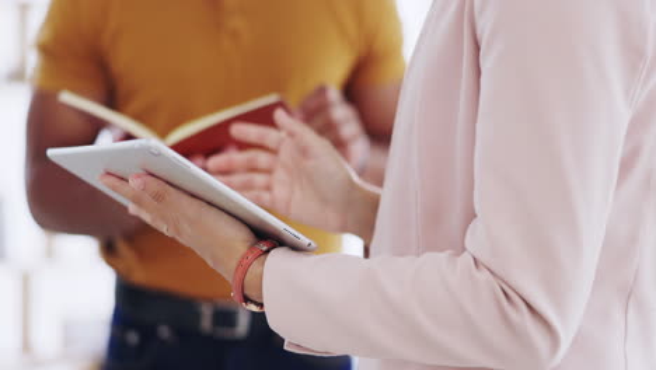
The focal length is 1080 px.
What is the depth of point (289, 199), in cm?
107.5
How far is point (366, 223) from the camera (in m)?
1.047
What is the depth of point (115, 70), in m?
1.309
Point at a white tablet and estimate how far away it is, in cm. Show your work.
Position in the image: (174, 175)
Edges: (48, 150), (314, 245)
Size in the image = √((314 - 48)² + (245 - 150)²) = 282 px
Physical size ≈ 23.0 cm
Depth = focal length × physical size / size in the image = 1080 × 23.0 / 282 = 88.1 cm
